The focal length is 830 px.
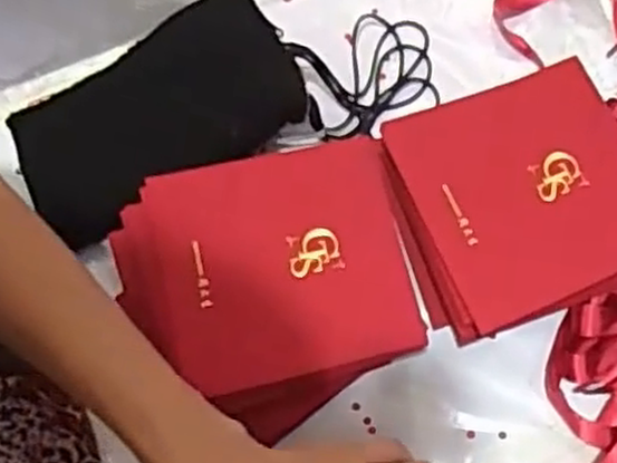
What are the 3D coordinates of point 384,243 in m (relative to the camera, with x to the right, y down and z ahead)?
(0.046, 0.007, 0.496)

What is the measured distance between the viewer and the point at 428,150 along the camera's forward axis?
1.669 feet

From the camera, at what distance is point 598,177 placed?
0.494 meters

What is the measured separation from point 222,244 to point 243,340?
0.059m

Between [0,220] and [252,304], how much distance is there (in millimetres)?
142

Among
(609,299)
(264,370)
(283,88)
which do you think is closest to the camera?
(264,370)

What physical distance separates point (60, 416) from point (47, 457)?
24 mm

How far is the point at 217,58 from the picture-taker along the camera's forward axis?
1.917 feet

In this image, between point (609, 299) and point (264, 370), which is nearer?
point (264, 370)

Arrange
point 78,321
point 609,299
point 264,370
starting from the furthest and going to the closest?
point 609,299
point 264,370
point 78,321

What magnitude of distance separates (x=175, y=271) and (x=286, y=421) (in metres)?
0.110

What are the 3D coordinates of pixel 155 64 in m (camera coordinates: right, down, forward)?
(-0.102, -0.114, 0.593)

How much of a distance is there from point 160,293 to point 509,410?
0.224 m

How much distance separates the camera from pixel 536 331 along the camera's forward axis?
52.7 cm

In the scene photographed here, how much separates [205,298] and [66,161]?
181 millimetres

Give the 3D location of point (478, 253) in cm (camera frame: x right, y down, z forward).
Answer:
(10.1, 1.3, 48.5)

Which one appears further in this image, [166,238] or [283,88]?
[283,88]

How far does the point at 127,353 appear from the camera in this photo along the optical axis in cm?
42.7

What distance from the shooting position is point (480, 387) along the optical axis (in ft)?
1.704

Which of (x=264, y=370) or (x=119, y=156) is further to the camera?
(x=119, y=156)

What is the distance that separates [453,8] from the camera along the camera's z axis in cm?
60.6

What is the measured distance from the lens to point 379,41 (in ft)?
1.983

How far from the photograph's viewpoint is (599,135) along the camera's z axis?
50.3cm
